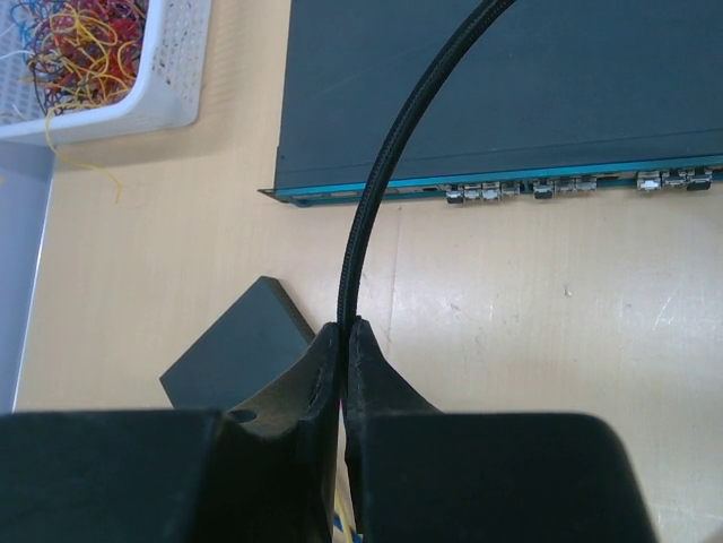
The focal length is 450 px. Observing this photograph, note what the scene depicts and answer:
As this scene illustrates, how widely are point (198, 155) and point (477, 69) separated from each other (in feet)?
1.031

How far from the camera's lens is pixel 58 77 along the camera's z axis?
527mm

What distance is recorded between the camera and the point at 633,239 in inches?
12.56

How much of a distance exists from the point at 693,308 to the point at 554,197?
0.121m

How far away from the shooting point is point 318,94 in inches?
15.37

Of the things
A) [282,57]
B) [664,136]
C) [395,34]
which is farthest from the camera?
[282,57]

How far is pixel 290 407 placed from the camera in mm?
79

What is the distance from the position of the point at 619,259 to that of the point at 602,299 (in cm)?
3.1

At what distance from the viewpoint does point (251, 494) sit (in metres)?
0.044

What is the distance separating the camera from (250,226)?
453 mm

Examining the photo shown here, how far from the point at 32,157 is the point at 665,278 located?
76.6 cm

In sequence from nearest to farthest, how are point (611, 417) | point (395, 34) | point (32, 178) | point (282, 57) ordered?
point (611, 417) → point (395, 34) → point (282, 57) → point (32, 178)

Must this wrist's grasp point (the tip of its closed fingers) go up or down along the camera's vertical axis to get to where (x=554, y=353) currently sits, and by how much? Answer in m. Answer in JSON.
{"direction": "down", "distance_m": 0.039}

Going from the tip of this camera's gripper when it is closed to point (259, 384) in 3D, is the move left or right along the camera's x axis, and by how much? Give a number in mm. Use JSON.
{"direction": "left", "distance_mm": 88}

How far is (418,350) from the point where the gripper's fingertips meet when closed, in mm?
230

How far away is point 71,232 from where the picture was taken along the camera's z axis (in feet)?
1.850

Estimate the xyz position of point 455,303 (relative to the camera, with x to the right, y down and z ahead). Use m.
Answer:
(0.074, 0.023, 0.363)

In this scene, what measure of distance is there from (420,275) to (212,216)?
23.9 centimetres

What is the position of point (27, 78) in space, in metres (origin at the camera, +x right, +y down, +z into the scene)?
(-0.447, -0.260, 0.587)

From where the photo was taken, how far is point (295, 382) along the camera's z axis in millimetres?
93

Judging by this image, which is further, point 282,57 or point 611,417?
point 282,57

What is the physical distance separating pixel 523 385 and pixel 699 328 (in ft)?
0.399

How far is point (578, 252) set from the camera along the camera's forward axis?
0.332 meters

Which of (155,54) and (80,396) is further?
(80,396)

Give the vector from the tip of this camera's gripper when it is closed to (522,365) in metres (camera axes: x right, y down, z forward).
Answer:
(0.125, 0.050, 0.187)

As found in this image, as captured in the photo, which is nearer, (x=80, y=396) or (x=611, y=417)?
(x=611, y=417)

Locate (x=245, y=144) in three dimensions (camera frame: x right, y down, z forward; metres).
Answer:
(-0.125, -0.138, 0.470)
